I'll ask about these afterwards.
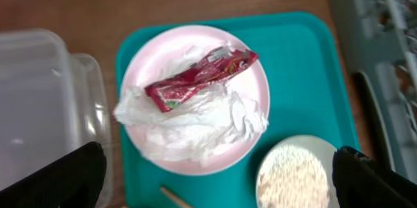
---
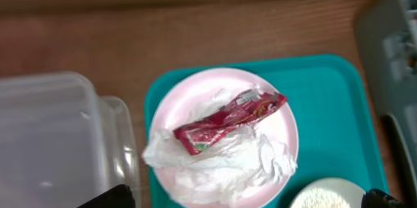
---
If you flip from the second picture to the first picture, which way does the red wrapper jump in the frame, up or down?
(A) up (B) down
A
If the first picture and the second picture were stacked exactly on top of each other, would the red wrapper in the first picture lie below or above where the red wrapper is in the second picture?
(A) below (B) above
B
